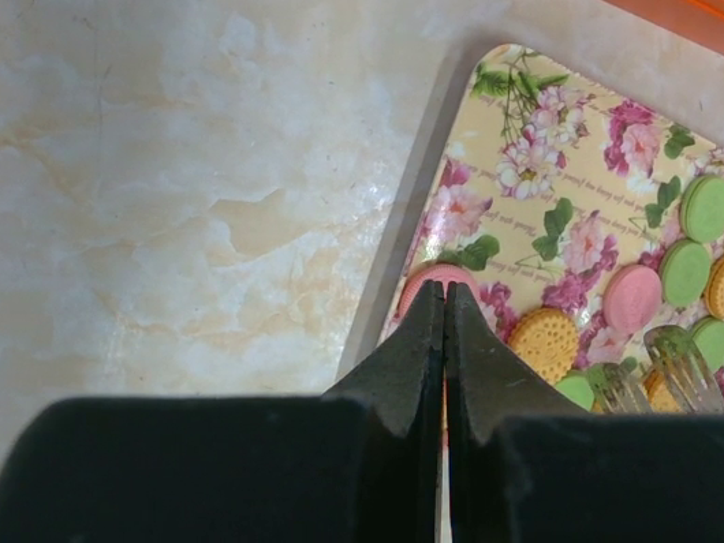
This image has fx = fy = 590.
With the green cookie at pixel (706, 205) and the floral tray at pixel (570, 167) compared, the object at the greater distance from the fingertips is the green cookie.
Relative to the orange cookie at pixel (545, 341), the green cookie at pixel (706, 205) is on the right in the image.
The answer for where the green cookie at pixel (706, 205) is vertically in the image relative to the orange cookie at pixel (545, 341) is up.
